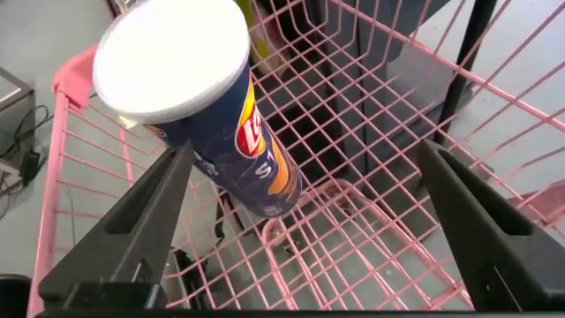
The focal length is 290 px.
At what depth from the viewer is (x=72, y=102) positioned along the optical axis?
27.9 cm

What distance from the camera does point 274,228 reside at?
0.755m

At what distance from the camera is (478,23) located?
1.341 ft

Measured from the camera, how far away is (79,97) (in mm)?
283

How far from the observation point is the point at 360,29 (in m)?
0.465

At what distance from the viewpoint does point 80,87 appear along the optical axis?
28.6 cm

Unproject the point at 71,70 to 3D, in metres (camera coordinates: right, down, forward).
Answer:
(-0.202, -0.084, 0.278)

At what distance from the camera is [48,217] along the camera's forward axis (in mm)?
195

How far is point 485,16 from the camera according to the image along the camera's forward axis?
39.9cm

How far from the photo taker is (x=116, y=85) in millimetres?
135
